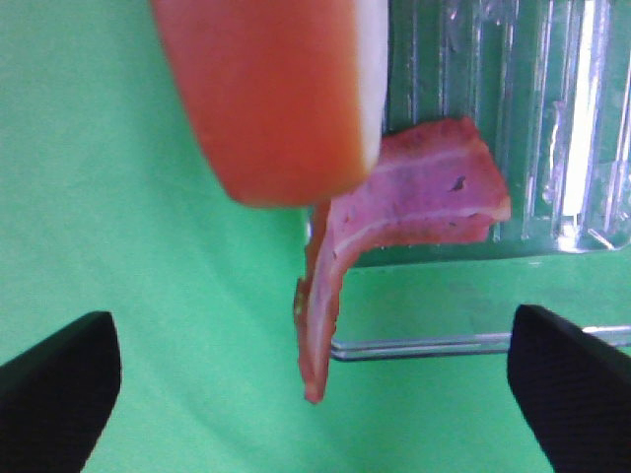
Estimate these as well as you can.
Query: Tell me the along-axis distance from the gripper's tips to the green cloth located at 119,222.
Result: Close to 7.9 centimeters.
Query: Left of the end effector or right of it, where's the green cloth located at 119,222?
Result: Left for the green cloth located at 119,222.
